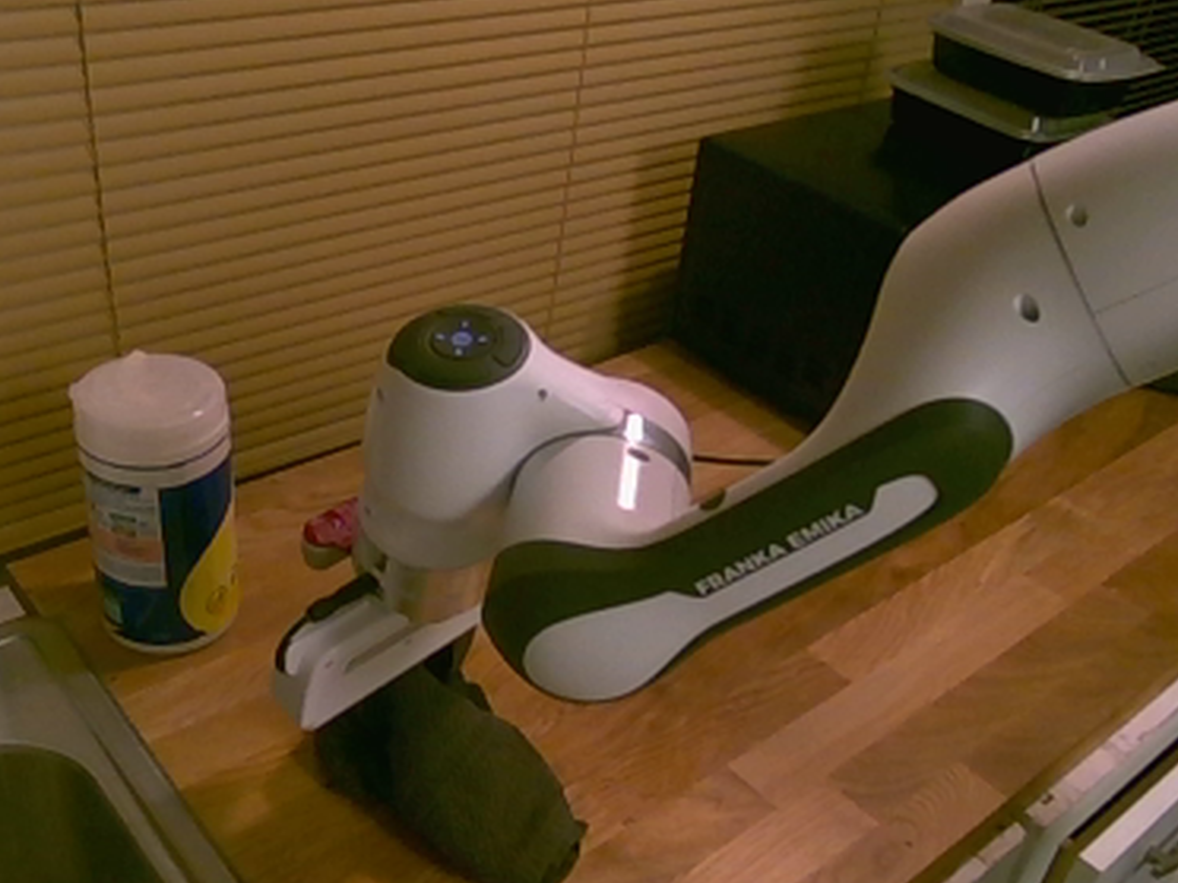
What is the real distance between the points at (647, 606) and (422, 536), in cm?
15.2
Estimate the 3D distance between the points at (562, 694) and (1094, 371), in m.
0.280
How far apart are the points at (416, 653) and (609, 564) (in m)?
0.241
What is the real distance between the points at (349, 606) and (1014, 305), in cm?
38.4
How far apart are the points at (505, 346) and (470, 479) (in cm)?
7.0
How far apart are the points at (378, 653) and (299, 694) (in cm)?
5.3
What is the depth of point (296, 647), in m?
0.706
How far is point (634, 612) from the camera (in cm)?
58.0
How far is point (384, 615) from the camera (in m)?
0.728
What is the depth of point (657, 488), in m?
0.632
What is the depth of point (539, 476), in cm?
64.4
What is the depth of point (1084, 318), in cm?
51.5
